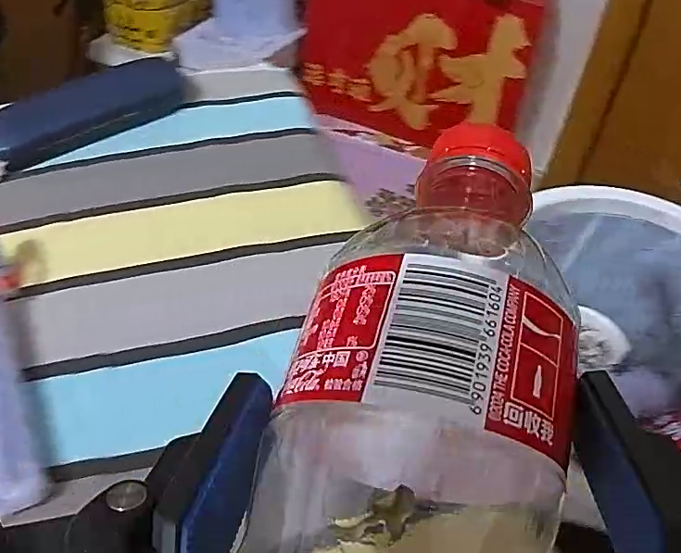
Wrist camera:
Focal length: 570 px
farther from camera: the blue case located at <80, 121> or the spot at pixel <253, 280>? I'd go with the blue case located at <80, 121>.
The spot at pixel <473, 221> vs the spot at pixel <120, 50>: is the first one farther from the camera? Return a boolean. False
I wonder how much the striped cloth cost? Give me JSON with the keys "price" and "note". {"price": null, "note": "The photo can't show what the cloth cost."}
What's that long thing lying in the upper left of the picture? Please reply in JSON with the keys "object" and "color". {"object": "elongated case", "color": "dark blue"}
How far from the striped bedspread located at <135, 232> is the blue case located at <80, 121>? Somewhere around 10.0 centimeters.
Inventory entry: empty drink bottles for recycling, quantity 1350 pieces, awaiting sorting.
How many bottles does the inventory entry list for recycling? The entry lists 1350 pieces.
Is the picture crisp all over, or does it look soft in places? Soft and slightly blurry in places
